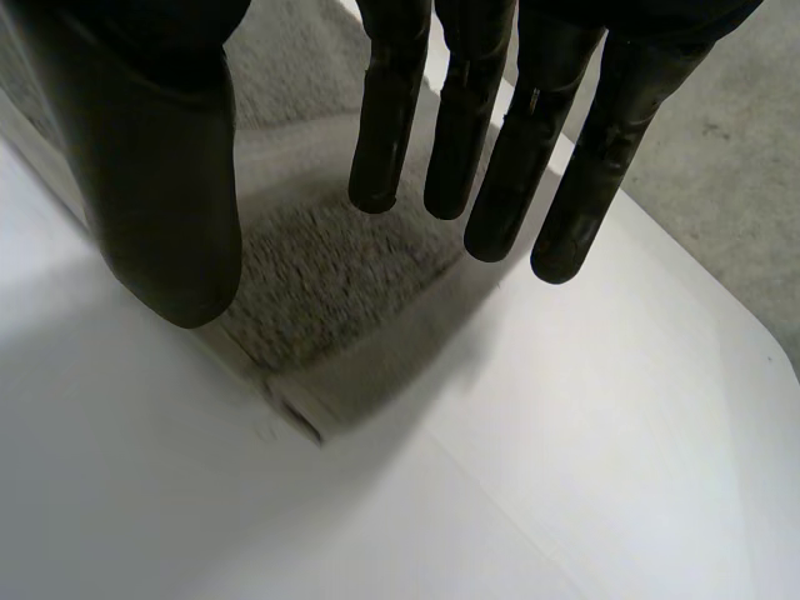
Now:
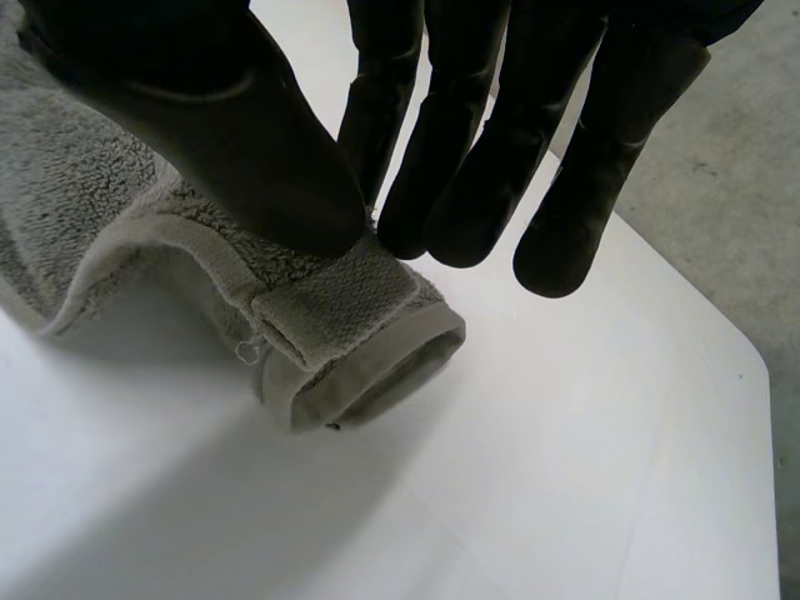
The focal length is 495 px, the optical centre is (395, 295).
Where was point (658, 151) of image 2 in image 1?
[664, 113]
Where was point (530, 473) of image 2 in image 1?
[618, 455]
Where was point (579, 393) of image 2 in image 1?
[641, 356]
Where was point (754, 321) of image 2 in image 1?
[767, 303]
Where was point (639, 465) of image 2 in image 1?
[724, 450]
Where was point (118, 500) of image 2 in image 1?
out of view
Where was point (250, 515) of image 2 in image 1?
[176, 529]
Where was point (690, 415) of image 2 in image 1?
[747, 394]
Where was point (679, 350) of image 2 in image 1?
[713, 324]
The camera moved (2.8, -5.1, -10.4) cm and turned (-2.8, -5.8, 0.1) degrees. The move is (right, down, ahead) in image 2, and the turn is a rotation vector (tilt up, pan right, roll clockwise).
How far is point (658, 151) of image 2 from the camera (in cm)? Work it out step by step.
Same point in image 1: (664, 113)
Lens distortion: small
Without the rotation = (664, 113) rotated by (2.8, 5.8, -0.1) degrees = (739, 72)
Shift in x = 739 − 658 = 81 px
Pixels from centre = 739 − 395 = 344 px
Depth = (focal length × move right − pixels from centre × move ahead) ÷ shift = (495 × 2.8 − 344 × (-10.4)) ÷ 81 = (1386 − (-3577.6)) ÷ 81 = 4963.6 ÷ 81 = 61.3 cm
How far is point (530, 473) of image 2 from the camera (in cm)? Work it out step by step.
Same point in image 1: (618, 455)
Lens distortion: small
Without the rotation = (618, 455) rotated by (2.8, 5.8, -0.1) degrees = (678, 436)
Shift in x = 678 − 530 = 148 px
Pixels from centre = 678 − 395 = 283 px
Depth = (focal length × move right − pixels from centre × move ahead) ÷ shift = (495 × 2.8 − 283 × (-10.4)) ÷ 148 = (1386 − (-2943.2)) ÷ 148 = 4329.2 ÷ 148 = 29.3 cm
